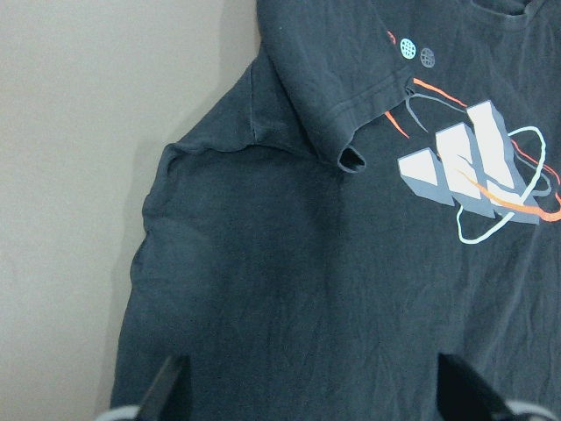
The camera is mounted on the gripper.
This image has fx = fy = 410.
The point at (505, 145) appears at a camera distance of 41 cm.
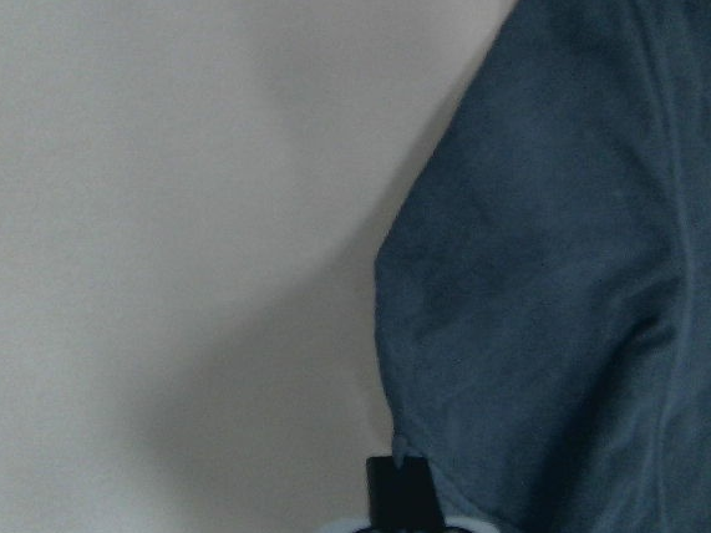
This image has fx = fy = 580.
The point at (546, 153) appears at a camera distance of 20 cm.
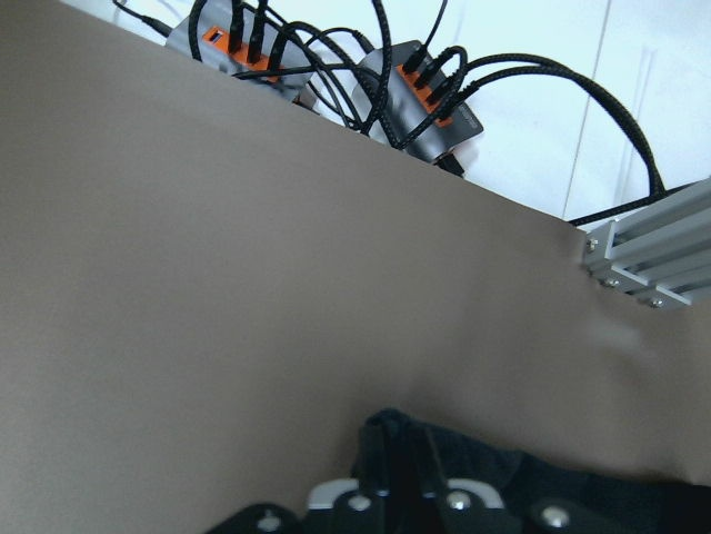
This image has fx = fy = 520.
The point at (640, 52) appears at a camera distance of 50 cm.
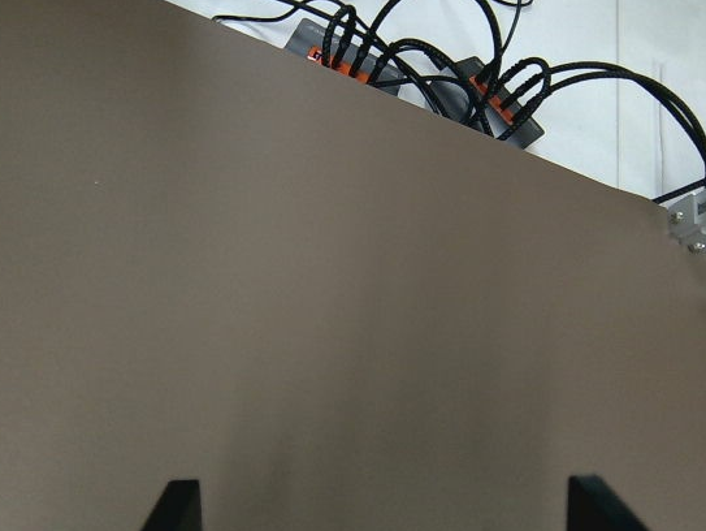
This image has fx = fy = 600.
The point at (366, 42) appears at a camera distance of 44 cm.
